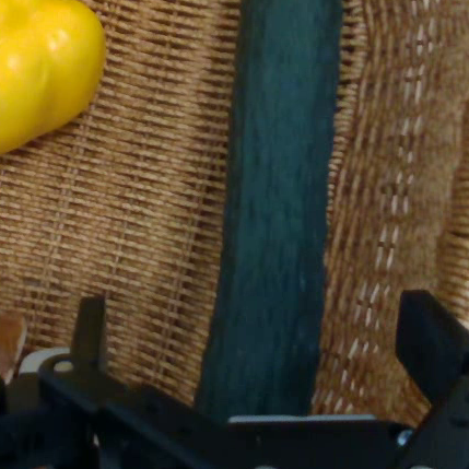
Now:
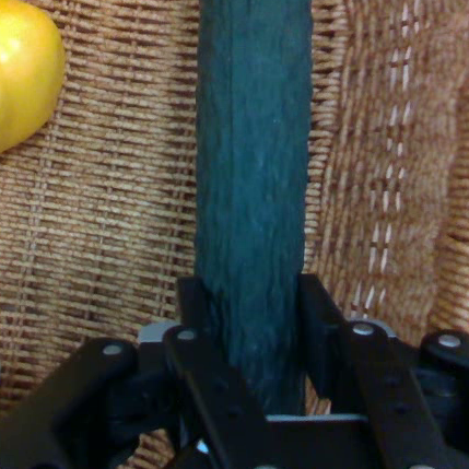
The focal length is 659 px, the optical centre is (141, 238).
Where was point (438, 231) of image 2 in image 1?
[441, 230]
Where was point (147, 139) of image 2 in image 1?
[174, 134]
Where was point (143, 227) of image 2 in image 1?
[165, 216]
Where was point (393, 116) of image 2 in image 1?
[404, 126]
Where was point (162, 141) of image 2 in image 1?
[188, 137]
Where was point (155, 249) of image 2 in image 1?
[176, 237]
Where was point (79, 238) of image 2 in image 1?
[104, 222]
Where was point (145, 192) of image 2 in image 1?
[170, 183]
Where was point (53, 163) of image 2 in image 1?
[85, 151]
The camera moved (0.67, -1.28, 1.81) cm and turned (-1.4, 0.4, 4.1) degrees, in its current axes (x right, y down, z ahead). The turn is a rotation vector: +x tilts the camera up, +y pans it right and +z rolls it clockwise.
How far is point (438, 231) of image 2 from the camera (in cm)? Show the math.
Same point in image 1: (441, 230)
Lens distortion: small
With the camera's turn undone = (441, 230) rotated by (1.4, -0.4, -4.1) degrees = (434, 193)
Parallax in y = 193 - 231 = -38 px
Pixels from centre = 193 - 238 = -45 px
Depth = (focal length · move down - pixels from centre · move ahead) / parallax = (659 · (-1.28) - (-45) · 1.81) / (-38) = (-843.52 - (-81.45)) / (-38) = -762.07 / (-38) = 20.1 cm
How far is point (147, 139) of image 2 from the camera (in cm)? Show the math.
Same point in image 1: (174, 134)
Lens distortion: small
With the camera's turn undone = (174, 134) rotated by (1.4, -0.4, -4.1) degrees = (161, 116)
Parallax in y = 116 - 139 = -23 px
Pixels from centre = 116 - 238 = -122 px
Depth = (focal length · move down - pixels from centre · move ahead) / parallax = (659 · (-1.28) - (-122) · 1.81) / (-23) = (-843.52 - (-220.82)) / (-23) = -622.7 / (-23) = 27.1 cm
